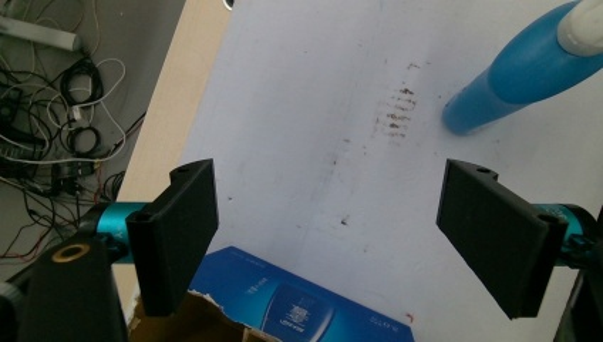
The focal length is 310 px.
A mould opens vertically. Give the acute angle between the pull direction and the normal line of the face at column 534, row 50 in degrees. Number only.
42
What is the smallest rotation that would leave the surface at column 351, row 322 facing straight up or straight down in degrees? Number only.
89
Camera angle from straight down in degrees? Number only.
11
